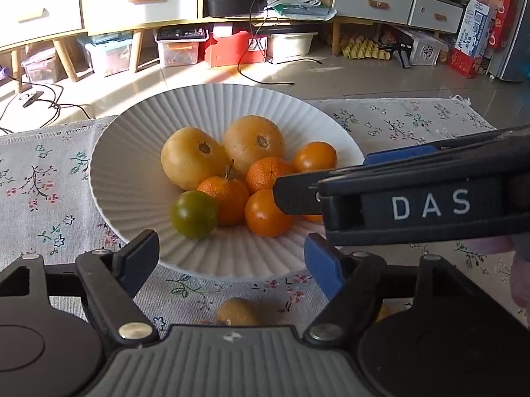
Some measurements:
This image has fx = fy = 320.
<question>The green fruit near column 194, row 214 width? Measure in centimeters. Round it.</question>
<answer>Best guess: 3 cm.</answer>
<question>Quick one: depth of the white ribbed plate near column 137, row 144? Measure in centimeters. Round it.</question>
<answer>25 cm or so.</answer>
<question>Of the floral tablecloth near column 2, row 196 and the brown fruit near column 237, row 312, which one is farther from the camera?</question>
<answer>The floral tablecloth is further.</answer>
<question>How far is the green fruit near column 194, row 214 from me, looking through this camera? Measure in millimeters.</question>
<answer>It's about 184 mm away.</answer>
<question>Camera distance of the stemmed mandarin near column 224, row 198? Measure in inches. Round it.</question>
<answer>Roughly 8 in from the viewpoint.</answer>
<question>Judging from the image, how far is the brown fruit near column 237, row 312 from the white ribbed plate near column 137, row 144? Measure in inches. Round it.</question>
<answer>It comes to 6 in.</answer>
